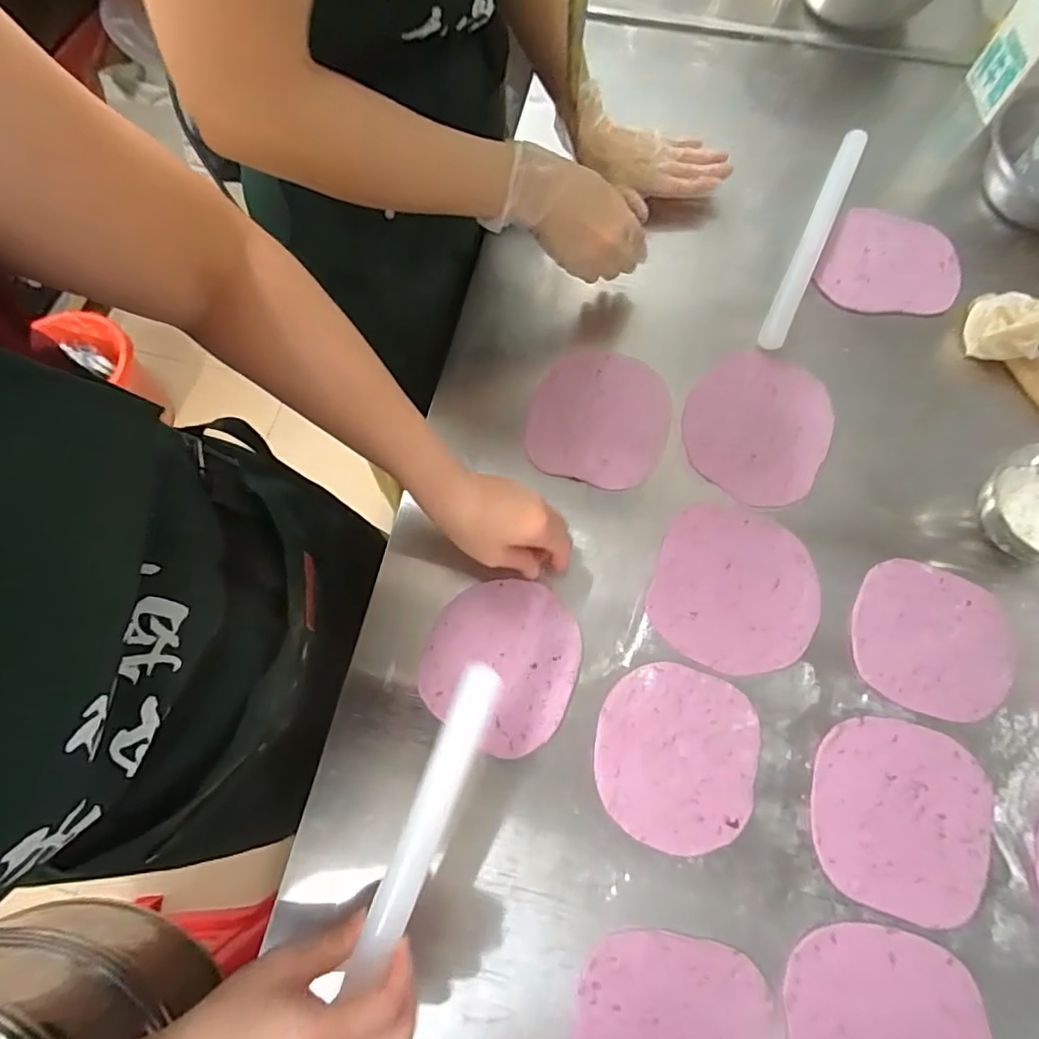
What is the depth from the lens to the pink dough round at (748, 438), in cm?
55.4
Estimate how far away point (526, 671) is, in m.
0.47
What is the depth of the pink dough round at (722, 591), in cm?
49.9
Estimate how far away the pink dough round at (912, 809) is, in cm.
43.7
